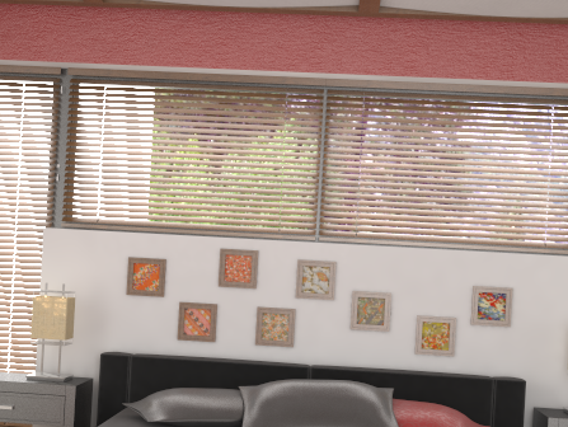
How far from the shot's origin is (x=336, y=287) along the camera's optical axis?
5.87 metres

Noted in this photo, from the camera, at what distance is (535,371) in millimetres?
5799

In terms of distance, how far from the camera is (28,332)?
6196 mm

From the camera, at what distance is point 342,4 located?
5692 millimetres

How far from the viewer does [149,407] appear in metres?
5.13

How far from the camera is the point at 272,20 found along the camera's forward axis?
6.06 meters

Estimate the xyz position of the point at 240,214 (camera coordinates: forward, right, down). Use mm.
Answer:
(6198, -239, 5)

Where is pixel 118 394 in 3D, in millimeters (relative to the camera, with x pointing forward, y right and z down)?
(5704, -846, 927)

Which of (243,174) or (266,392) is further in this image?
(243,174)

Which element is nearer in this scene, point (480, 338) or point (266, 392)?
point (266, 392)

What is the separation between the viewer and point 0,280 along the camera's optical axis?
20.4 ft

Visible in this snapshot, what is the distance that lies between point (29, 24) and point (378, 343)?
8.32ft

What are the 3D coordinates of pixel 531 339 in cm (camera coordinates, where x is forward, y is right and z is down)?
(581, 127, 65)

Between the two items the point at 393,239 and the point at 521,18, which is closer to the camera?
the point at 521,18

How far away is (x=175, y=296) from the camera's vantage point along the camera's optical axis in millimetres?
5901

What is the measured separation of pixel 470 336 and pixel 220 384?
1.31 metres

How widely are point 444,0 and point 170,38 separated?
1539mm

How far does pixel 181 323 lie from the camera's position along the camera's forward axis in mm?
5885

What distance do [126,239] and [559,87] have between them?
96.0 inches

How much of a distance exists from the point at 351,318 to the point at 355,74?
1.29m

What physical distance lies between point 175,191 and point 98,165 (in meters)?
0.45

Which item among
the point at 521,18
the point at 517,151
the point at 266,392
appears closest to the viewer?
the point at 266,392

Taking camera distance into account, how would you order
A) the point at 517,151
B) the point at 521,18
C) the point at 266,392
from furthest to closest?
1. the point at 517,151
2. the point at 521,18
3. the point at 266,392
